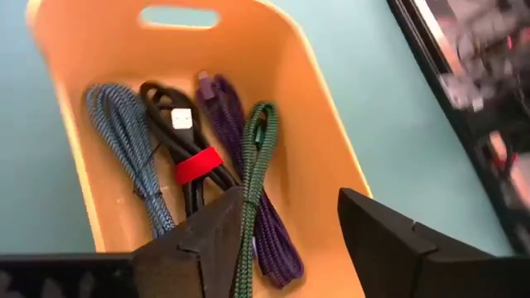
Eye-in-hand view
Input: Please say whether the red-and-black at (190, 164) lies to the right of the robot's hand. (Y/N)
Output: N
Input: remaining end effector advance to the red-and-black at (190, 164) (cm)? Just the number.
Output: 6.8
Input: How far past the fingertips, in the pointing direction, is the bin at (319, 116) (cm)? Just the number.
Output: 8.2
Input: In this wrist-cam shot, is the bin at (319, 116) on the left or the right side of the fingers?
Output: right
